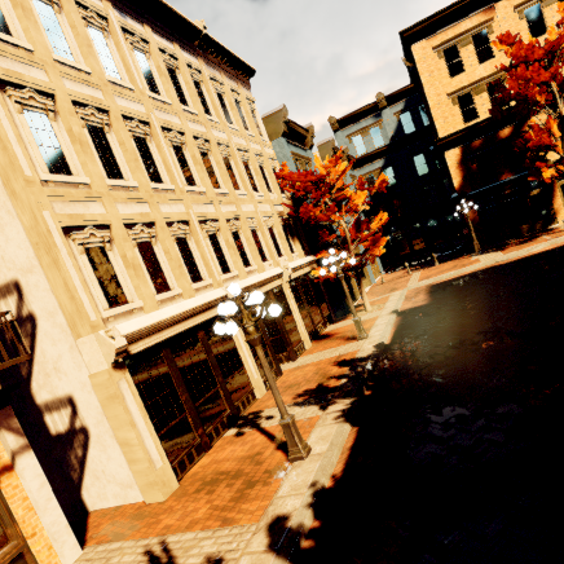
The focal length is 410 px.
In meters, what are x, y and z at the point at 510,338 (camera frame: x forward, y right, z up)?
(10.30, 6.01, -1.49)

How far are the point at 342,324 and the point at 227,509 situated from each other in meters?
13.9

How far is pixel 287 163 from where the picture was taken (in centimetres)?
2232

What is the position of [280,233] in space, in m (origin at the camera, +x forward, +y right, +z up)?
(19.33, -0.01, 2.17)

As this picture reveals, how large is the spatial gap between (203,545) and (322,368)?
319 inches

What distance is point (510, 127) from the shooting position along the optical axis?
85.4 feet

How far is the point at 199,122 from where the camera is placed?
622 inches

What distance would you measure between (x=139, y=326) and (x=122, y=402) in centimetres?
168

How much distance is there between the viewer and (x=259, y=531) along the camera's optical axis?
6.18 m

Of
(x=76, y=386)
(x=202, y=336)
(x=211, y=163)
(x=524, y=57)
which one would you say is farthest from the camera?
(x=524, y=57)

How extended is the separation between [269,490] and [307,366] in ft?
25.4

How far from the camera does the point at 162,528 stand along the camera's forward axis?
7.52 meters

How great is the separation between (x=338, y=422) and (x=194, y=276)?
6168 millimetres

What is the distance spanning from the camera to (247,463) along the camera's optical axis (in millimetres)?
8785

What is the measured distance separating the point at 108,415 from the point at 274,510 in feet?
13.6

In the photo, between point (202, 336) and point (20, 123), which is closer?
point (20, 123)

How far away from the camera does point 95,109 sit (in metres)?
11.0

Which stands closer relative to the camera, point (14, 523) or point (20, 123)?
point (14, 523)

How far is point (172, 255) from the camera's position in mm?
11653

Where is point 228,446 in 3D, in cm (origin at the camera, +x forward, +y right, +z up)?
(1019, -131, -413)

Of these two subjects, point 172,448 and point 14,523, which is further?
point 172,448

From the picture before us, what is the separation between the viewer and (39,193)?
341 inches

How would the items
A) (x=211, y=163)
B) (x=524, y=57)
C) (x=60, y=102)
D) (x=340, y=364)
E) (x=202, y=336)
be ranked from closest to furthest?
(x=60, y=102) < (x=202, y=336) < (x=340, y=364) < (x=211, y=163) < (x=524, y=57)
